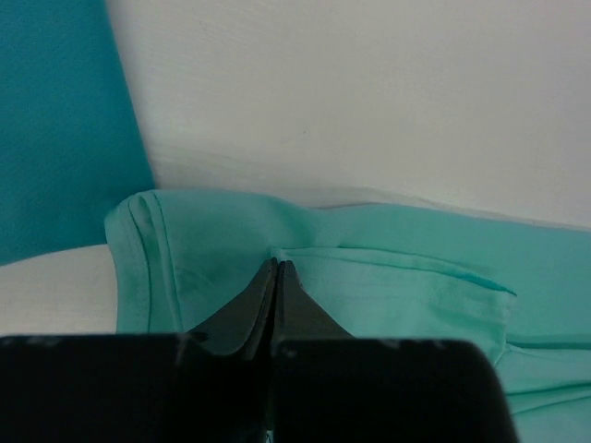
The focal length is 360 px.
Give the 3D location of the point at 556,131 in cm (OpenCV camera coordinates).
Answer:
(17.6, -6.3, 24.0)

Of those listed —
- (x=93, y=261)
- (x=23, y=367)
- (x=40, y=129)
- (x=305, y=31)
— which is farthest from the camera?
(x=305, y=31)

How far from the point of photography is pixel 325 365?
0.031 meters

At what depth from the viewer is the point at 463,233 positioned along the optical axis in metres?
0.217

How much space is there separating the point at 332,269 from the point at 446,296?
0.250 ft

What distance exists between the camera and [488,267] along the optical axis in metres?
0.223

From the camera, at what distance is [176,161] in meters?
0.169

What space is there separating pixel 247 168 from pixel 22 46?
9.8 cm

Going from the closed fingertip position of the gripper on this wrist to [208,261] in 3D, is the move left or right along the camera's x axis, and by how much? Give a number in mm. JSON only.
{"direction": "left", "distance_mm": 33}

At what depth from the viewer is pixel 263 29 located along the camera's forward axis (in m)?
0.177

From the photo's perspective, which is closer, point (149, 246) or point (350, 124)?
point (149, 246)

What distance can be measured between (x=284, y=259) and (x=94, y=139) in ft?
0.318

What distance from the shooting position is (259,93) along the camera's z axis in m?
0.179

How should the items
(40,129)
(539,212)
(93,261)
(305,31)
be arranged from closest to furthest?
1. (40,129)
2. (93,261)
3. (305,31)
4. (539,212)

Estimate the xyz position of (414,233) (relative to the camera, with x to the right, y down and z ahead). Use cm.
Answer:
(6.8, 0.5, 20.3)

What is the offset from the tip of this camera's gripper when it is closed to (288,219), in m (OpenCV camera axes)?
(0.003, -0.020, 0.026)

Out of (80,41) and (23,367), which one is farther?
(80,41)

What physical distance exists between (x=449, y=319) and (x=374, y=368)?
203mm

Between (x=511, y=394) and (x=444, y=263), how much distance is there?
105mm

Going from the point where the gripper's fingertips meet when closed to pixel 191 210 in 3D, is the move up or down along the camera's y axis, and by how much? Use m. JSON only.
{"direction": "up", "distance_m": 0.024}

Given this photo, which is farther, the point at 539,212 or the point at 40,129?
the point at 539,212

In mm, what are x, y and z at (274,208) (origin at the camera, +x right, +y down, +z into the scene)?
(-9, -8, 173)

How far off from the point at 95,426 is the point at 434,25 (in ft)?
0.792

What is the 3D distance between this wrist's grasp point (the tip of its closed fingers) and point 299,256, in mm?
30

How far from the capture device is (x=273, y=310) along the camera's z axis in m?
0.095

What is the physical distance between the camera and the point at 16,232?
13.6 centimetres

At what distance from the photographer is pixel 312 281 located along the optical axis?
0.594 ft
